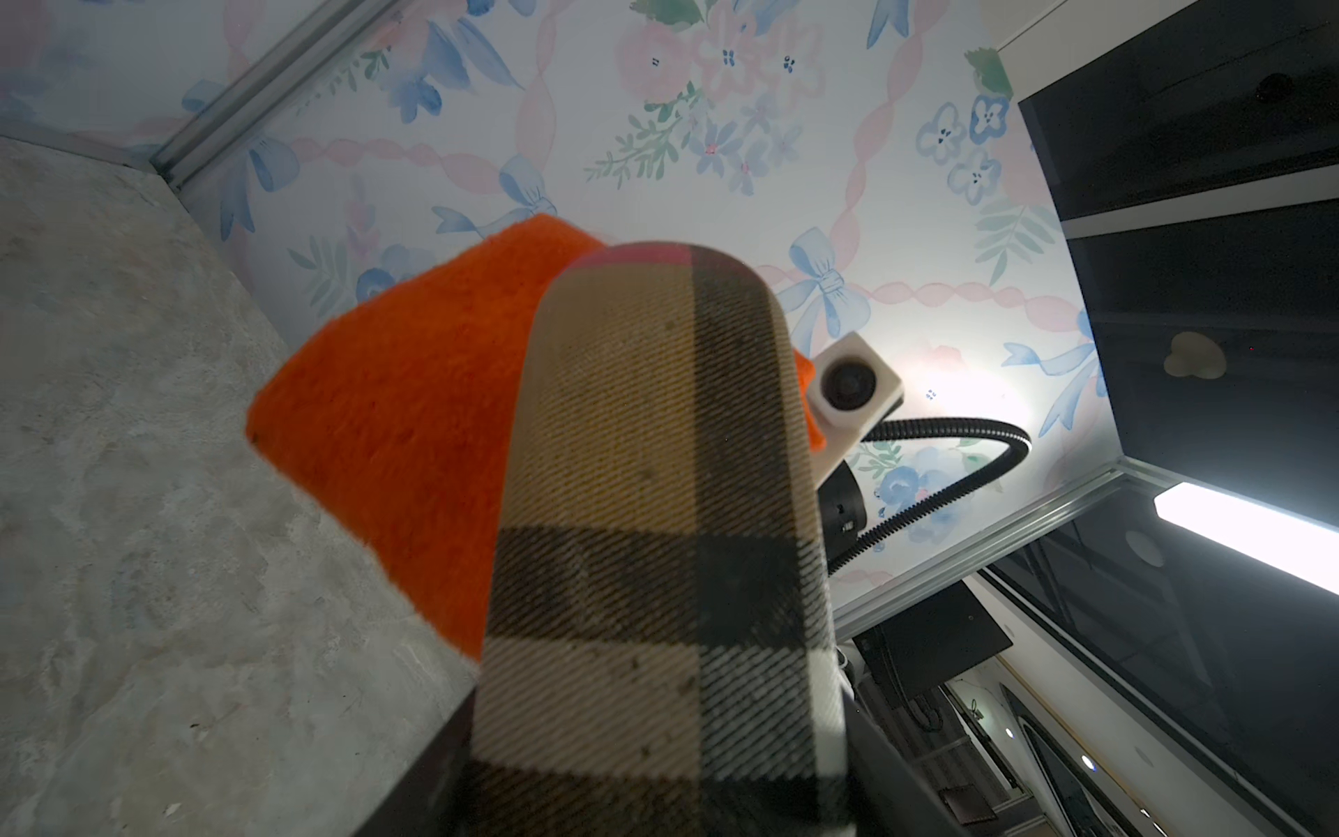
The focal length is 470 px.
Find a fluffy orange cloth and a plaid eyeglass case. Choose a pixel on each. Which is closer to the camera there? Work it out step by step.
Fluffy orange cloth: pixel (383, 411), depth: about 12.9 cm
Plaid eyeglass case: pixel (657, 704), depth: about 6.9 cm
Compare the depths: 6.9 < 12.9
Answer: plaid eyeglass case
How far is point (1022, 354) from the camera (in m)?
0.637
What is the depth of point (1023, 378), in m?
0.646
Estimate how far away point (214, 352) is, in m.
0.512
